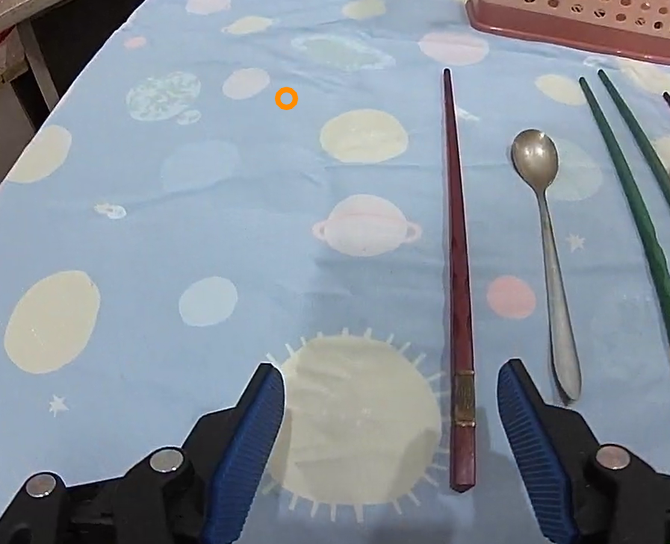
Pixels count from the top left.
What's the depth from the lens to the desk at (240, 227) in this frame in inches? 7.8in
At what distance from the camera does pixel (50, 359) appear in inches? 6.5in
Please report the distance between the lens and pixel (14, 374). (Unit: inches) 6.3in
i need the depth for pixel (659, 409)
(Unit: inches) 5.2in
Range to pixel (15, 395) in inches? 6.1in
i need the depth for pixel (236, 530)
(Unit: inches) 3.1in
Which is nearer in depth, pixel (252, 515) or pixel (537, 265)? Pixel (252, 515)
